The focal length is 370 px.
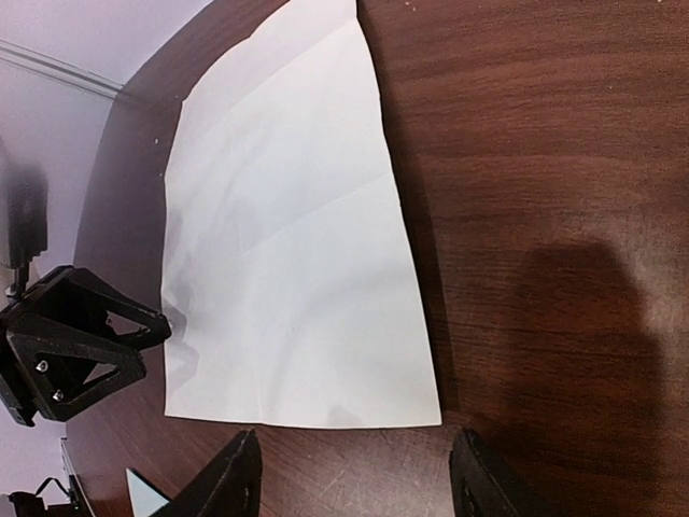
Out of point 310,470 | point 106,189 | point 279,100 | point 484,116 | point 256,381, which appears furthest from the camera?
point 106,189

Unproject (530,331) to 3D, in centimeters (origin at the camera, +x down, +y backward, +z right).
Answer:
(2.2, -9.6, 5.2)

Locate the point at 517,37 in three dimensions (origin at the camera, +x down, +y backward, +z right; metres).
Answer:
(-0.082, -0.110, 0.063)

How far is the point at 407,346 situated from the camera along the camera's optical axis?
0.382ft

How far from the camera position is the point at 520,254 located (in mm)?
102

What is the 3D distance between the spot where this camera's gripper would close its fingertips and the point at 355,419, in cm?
2.9

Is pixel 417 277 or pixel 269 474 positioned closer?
pixel 417 277

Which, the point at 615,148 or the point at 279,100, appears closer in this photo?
the point at 615,148

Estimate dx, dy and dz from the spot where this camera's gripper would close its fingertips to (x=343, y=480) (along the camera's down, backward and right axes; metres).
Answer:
(0.034, -0.033, -0.004)

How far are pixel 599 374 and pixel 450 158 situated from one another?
8.4 centimetres

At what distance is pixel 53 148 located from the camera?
1.677ft

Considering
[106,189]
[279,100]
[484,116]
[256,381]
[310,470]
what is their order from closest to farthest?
[484,116], [310,470], [256,381], [279,100], [106,189]

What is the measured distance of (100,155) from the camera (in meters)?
0.502

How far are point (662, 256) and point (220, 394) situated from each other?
20.0cm

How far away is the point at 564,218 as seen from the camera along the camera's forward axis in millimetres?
95

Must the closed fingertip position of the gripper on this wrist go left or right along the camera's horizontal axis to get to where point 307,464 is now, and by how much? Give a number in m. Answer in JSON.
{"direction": "left", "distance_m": 0.020}

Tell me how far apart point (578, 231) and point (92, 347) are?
0.690 feet

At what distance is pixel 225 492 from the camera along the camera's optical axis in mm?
66

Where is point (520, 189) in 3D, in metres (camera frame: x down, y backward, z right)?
(-0.021, -0.104, 0.053)

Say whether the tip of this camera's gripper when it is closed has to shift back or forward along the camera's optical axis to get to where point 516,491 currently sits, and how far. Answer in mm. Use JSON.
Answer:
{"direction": "back", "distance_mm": 34}

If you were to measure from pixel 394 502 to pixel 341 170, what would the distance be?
0.428 ft

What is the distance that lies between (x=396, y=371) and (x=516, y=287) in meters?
0.048

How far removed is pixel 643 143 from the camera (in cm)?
8.1

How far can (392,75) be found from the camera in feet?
0.468

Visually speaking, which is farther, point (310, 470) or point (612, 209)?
point (310, 470)

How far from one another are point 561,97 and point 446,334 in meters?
0.087

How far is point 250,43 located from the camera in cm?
22.6
